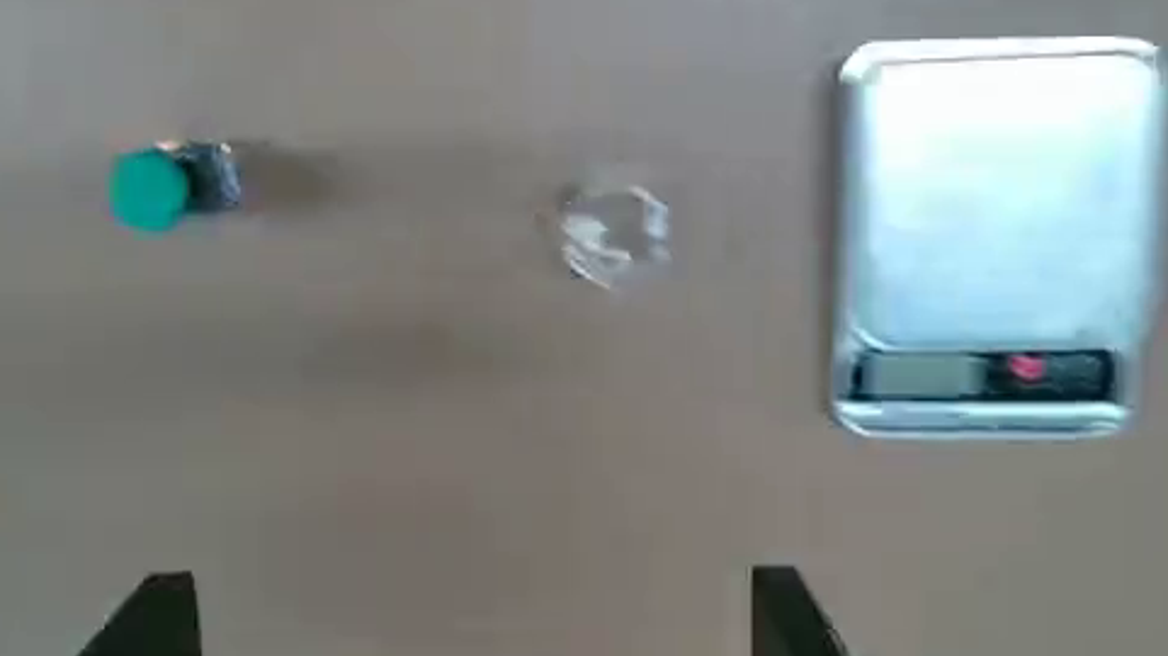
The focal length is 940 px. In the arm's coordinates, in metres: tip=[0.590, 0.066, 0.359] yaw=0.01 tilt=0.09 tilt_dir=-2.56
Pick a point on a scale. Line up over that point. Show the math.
Scale: at (999, 234)
Going straight down, the gripper lands at: (573, 237)
Error right in the image: about 0.210 m
Error up in the image: about 0.007 m
Image right, in the arm's axes = (cos(yaw), sin(yaw)) = (cos(0.01), sin(0.01)) = (1.000, 0.010)
Image up, in the arm's axes = (-sin(yaw), cos(yaw)) = (-0.010, 1.000)
Move = error right * image right + error up * image up = 0.210 * (1.000, 0.010) + 0.007 * (-0.010, 1.000) = (0.210, 0.009) m
Goal = tip + move = (0.590, 0.066) + (0.210, 0.009) = (0.800, 0.075) m
Distance to move = sqrt(0.210^2 + 0.009^2) = 0.210 m
Lined up already (within 0.02 m)? 0.210 >= 0.02, so no
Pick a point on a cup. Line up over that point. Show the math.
Cup: at (610, 234)
Going straight down, the gripper lands at: (573, 237)
Error right in the image: about 0.020 m
Error up in the image: about 0.001 m
Image right, in the arm's axes = (cos(yaw), sin(yaw)) = (cos(0.01), sin(0.01)) = (1.000, 0.010)
Image up, in the arm's axes = (-sin(yaw), cos(yaw)) = (-0.010, 1.000)
Move = error right * image right + error up * image up = 0.020 * (1.000, 0.010) + 0.001 * (-0.010, 1.000) = (0.020, 0.001) m
Goal = tip + move = (0.590, 0.066) + (0.020, 0.001) = (0.610, 0.067) m
Distance to move = sqrt(0.020^2 + 0.001^2) = 0.02002 m
Lined up already (within 0.02 m)? 0.02002 >= 0.02, so no
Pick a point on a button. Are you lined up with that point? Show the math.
Button: at (161, 190)
Going straight down, the gripper lands at: (573, 237)
Error right in the image: about -0.189 m
Error up in the image: about 0.033 m
Image right, in the arm's axes = (cos(yaw), sin(yaw)) = (cos(0.01), sin(0.01)) = (1.000, 0.010)
Image up, in the arm's axes = (-sin(yaw), cos(yaw)) = (-0.010, 1.000)
Move = error right * image right + error up * image up = -0.189 * (1.000, 0.010) + 0.033 * (-0.010, 1.000) = (-0.189, 0.031) m
Goal = tip + move = (0.590, 0.066) + (-0.189, 0.031) = (0.401, 0.097) m
Distance to move = sqrt((-0.189)^2 + 0.031^2) = 0.192 m
Lined up (within 0.02 m)? 0.192 >= 0.02, so no
